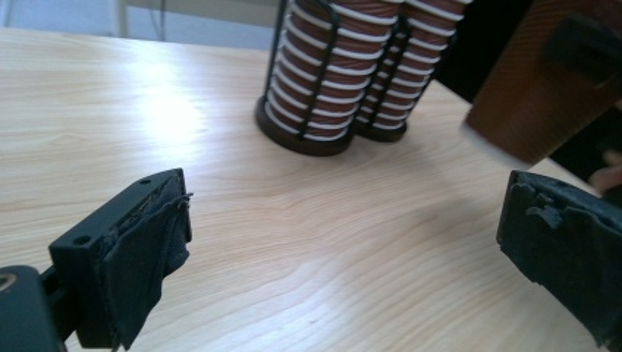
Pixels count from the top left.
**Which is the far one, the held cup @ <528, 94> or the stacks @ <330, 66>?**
The stacks.

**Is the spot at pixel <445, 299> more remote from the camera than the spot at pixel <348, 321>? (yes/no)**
Yes.

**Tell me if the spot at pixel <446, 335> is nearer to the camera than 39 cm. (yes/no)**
Yes.

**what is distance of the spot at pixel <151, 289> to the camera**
7.4 cm.

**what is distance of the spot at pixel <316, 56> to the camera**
25.1 cm.

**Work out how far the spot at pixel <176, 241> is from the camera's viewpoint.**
8.4 cm.

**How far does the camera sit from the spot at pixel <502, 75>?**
21.8 cm.

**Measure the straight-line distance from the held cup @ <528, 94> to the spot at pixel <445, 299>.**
14.7 cm.

